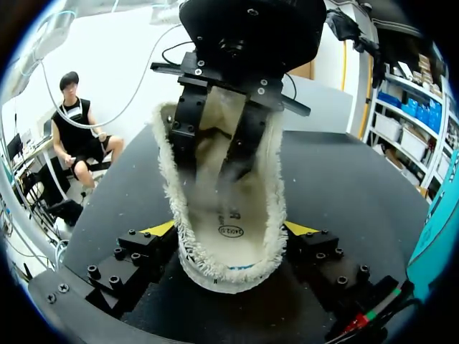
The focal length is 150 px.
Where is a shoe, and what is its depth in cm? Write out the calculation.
Position in the image: (230, 226)
Edges: (169, 200), (281, 180)
Size in the image = sqrt((281 - 169)**2 + (200 - 180)**2) = 114 px
Physical size ~ 7.3 cm
Depth = focal length * physical size / size in the image = 150 * 7.3 / 114 = 9.6 cm
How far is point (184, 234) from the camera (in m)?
0.08
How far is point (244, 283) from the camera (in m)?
0.06
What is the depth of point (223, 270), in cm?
6.6
